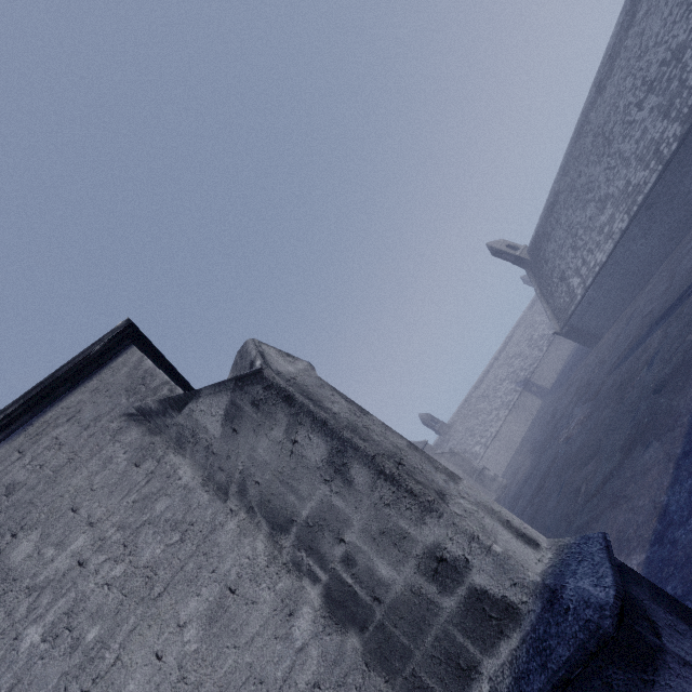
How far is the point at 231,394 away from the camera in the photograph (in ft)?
10.3

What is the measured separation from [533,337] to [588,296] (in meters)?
29.6

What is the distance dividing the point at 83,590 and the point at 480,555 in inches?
131

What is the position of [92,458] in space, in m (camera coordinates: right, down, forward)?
(-2.71, 1.21, 3.69)

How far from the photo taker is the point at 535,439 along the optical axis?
3075cm

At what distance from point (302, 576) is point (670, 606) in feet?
7.92

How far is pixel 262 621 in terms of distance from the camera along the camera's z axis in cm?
273

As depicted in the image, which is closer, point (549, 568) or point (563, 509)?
point (549, 568)

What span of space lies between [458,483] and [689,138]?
2536cm

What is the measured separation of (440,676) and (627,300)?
101ft

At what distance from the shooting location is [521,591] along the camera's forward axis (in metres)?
1.99

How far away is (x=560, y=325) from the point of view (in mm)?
30516

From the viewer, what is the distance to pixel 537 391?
154 ft

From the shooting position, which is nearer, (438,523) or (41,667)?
(438,523)

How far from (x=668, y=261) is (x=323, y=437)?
27.0 meters

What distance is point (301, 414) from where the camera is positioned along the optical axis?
275 cm

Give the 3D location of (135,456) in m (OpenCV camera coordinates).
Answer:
(-2.22, 1.17, 3.65)

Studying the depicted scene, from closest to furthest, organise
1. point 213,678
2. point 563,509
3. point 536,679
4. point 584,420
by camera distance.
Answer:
point 536,679 → point 213,678 → point 563,509 → point 584,420

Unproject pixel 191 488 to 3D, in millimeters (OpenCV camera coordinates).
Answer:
(-1512, 1395, 3395)

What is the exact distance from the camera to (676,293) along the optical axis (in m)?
15.0

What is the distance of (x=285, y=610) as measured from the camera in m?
2.75

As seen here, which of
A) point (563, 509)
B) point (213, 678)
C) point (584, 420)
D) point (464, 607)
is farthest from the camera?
point (584, 420)

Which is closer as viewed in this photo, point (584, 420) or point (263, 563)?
point (263, 563)
